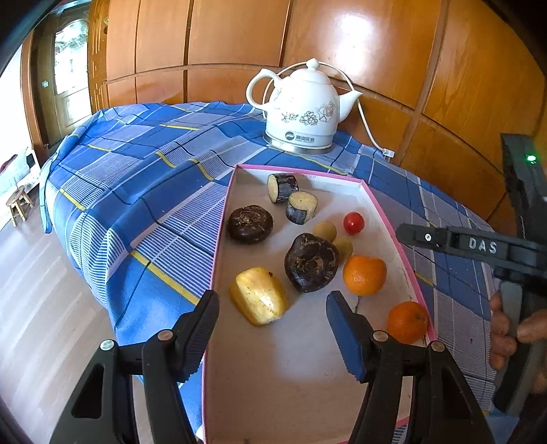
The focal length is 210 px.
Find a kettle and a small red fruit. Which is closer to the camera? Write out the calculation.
Kettle: at (304, 108), depth ≈ 32.0 cm
Small red fruit: at (354, 222), depth ≈ 22.8 cm
Compare the depths: 22.8 < 32.0
Closer to the camera: small red fruit
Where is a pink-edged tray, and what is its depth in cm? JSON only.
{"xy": [278, 381], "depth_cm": 12.6}
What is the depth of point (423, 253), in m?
0.246
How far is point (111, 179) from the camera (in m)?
0.265
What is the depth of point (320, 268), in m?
0.171
